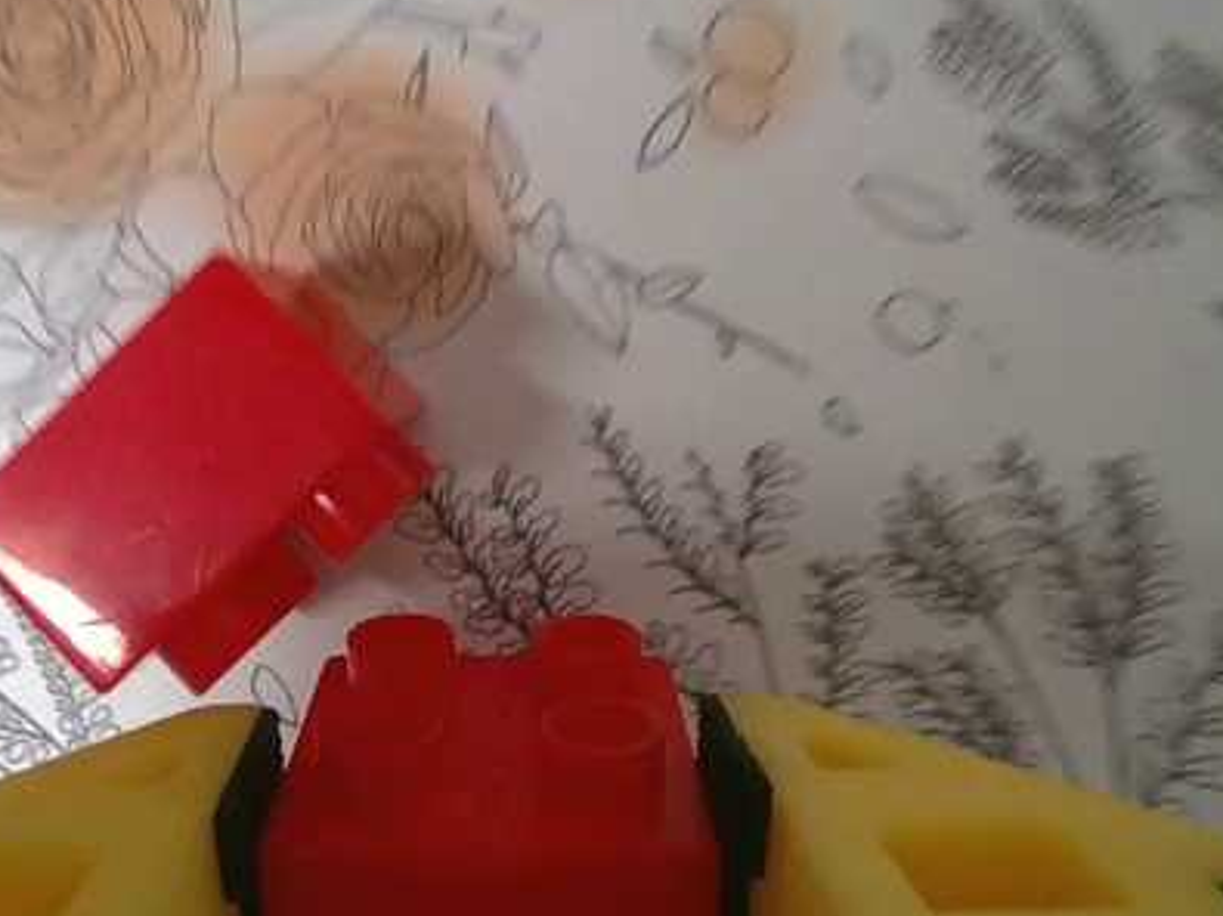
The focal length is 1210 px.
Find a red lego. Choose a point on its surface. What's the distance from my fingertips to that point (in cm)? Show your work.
Where the fingertips would meet: at (491, 756), depth: about 9.3 cm
Red lego: at (236, 437), depth: about 9.5 cm
Forward = object depth - fingertip depth = 9.5 - 9.3 = 0.2 cm
Right of the fingertips: about -2.0 cm
Down from the fingertips: about -2.5 cm
Distance = sqrt(forward^2 + right^2 + down^2) = sqrt(0.2^2 + (-2.0)^2 + (-2.5)^2) = 3.2 cm
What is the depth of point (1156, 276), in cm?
11.9
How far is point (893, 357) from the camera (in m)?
0.121
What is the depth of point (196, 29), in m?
0.128
